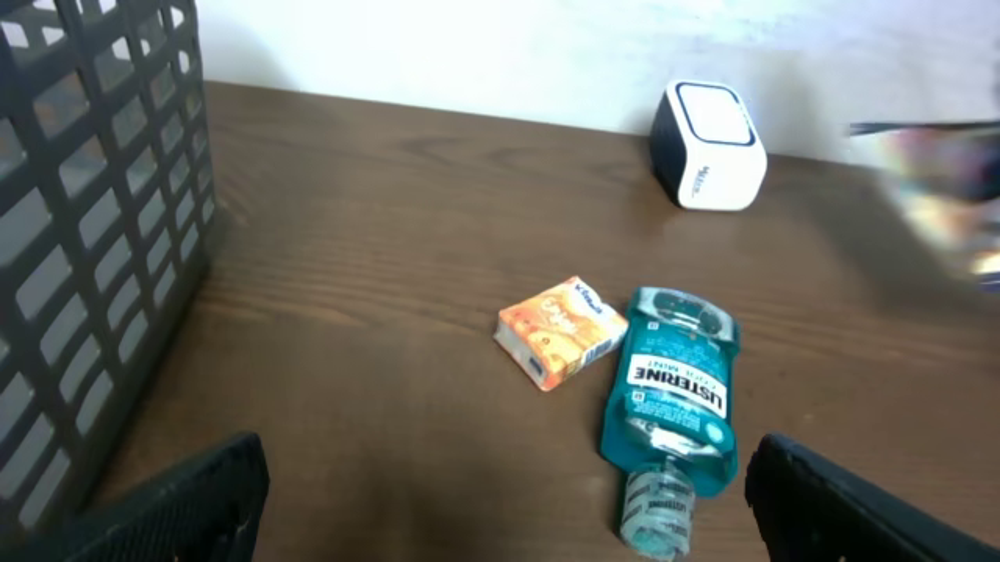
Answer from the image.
(1) Where's the bottle at (674, 408) relative to the claw, left or right? Answer in a sentence.
Solution: Relative to the end effector, the bottle at (674, 408) falls on the right.
(2) Tell me how far into the scene the box at (561, 331) sits, measured from the camera. No need to be exact. Answer in a sentence.
Solution: The camera sees the box at (561, 331) at a depth of 12 inches.
(3) find the forward offset of the bottle at (674, 408) from the fingertips along the tool axis
No need to be exact. Answer in a sentence.
Solution: Projected onto the approach axis, the distance from the fingertips to the bottle at (674, 408) comes to 6 inches.
